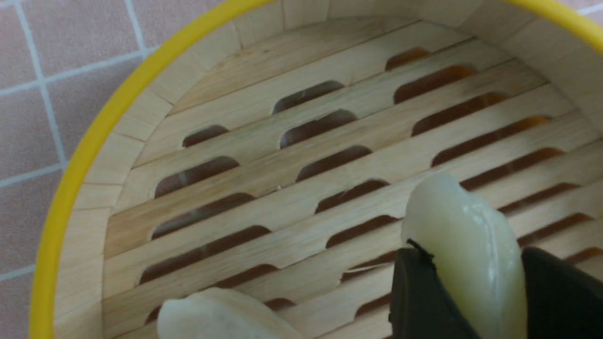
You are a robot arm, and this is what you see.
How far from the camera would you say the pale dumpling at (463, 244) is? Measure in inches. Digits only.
4.1
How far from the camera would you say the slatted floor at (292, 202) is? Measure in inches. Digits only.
7.5
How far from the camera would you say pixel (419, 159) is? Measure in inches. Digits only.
7.6
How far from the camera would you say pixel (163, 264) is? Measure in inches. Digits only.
7.4
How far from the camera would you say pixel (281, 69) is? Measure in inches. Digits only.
7.8
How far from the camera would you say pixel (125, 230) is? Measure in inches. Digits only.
7.4
